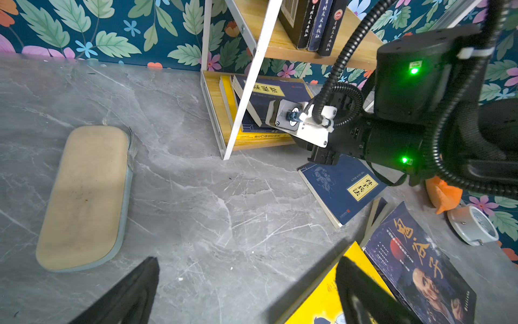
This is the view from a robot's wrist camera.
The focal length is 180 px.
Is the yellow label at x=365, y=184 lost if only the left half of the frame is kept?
yes

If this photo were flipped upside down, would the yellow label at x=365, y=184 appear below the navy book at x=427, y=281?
yes

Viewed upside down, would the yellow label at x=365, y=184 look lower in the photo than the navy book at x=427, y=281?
yes

